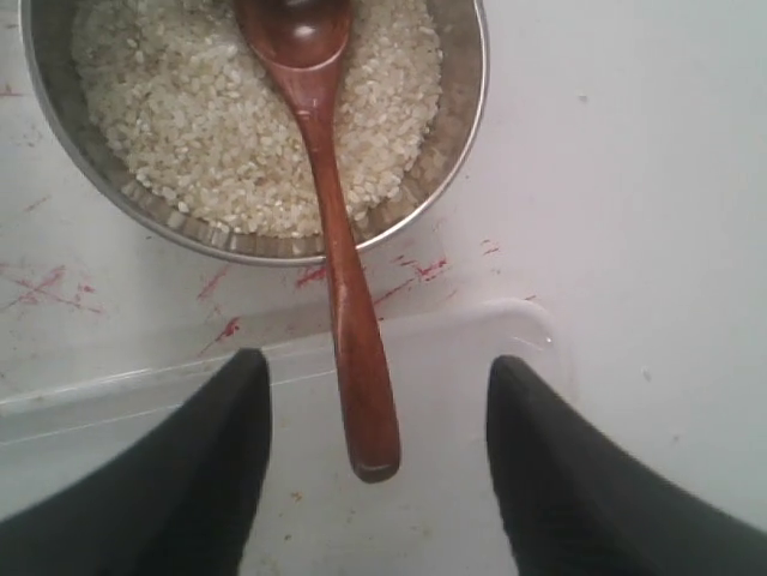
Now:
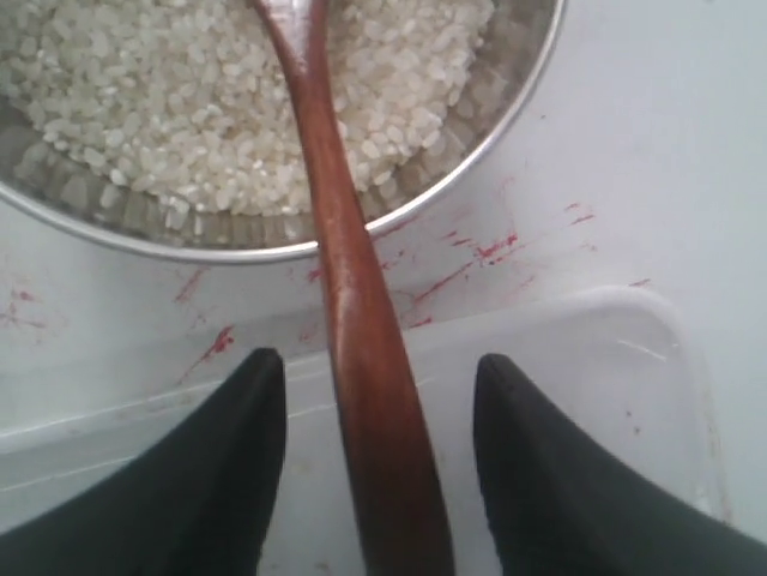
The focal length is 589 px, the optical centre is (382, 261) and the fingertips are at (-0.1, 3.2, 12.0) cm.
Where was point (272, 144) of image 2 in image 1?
[289, 190]
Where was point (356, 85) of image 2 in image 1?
[346, 155]
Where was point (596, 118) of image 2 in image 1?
[505, 180]
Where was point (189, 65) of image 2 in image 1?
[238, 136]
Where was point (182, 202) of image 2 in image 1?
[225, 225]
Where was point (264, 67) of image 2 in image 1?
[287, 140]
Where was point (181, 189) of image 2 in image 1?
[226, 217]
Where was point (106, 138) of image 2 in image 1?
[178, 181]
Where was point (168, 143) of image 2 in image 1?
[219, 186]
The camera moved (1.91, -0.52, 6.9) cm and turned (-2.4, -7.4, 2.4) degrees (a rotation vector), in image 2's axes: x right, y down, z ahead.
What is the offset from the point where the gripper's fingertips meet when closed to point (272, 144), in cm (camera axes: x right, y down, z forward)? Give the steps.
Same point in image 1: (289, 190)
Lens distortion: small
With the camera's turn undone = (289, 190) rotated by (2.4, 7.4, -2.4) degrees = (362, 168)
Shift in x = 362 − 272 = 90 px
Pixels from centre = 362 − 382 = -20 px
Depth = (focal length × move right − pixels from centre × move ahead) ÷ shift = (589 × 1.91 − (-20) × 6.9) ÷ 90 = (1124.99 − (-138)) ÷ 90 = 1262.99 ÷ 90 = 14.0 cm
Right of the camera = (x − centre x) × depth ÷ focal length = (272 − 382) × 14.0 ÷ 589 = -2.6 cm
Down from the camera = (y − centre y) × depth ÷ focal length = (144 − 261) × 14.0 ÷ 589 = -2.8 cm
Offset = (right, down, depth) − fingertips = (-2.6, -2.8, 14.0) − (-0.1, 3.2, 12.0) = (-2.5, -6.0, 2.0) cm
Between the fingers? no
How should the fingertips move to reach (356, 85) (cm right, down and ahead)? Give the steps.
Same point in image 1: (346, 155)
Lens distortion: small
With the camera's turn undone = (346, 155) rotated by (2.4, 7.4, -2.4) degrees = (417, 129)
Shift in x = 417 − 356 = 61 px
Pixels from centre = 417 − 382 = 35 px
Depth = (focal length × move right − pixels from centre × move ahead) ÷ shift = (589 × 1.91 − 35 × 6.9) ÷ 61 = (1124.99 − 241.5) ÷ 61 = 883.49 ÷ 61 = 14.5 cm
Right of the camera = (x − centre x) × depth ÷ focal length = (356 − 382) × 14.5 ÷ 589 = -0.6 cm
Down from the camera = (y − centre y) × depth ÷ focal length = (85 − 261) × 14.5 ÷ 589 = -4.3 cm
Offset = (right, down, depth) − fingertips = (-0.6, -4.3, 14.5) − (-0.1, 3.2, 12.0) = (-0.5, -7.5, 2.5) cm
Between the fingers? no
